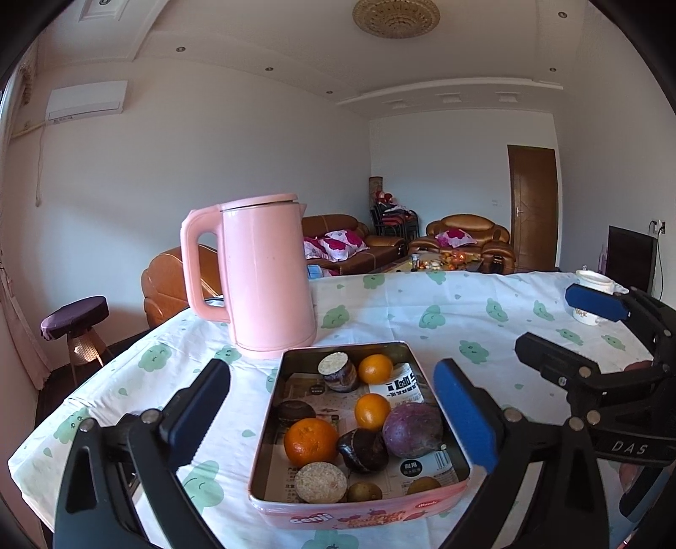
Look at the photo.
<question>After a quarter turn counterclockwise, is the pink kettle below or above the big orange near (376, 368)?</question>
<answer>below</answer>
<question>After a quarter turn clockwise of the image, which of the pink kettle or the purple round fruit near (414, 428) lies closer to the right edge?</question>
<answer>the pink kettle</answer>
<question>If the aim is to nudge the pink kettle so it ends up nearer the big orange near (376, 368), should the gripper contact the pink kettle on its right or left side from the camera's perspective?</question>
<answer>left</answer>
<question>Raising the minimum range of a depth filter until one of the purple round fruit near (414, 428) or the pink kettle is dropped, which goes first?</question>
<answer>the purple round fruit</answer>
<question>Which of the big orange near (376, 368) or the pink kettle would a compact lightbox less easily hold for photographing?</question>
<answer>the pink kettle</answer>
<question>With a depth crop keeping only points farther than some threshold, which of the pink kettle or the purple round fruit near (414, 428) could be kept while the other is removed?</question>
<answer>the pink kettle</answer>
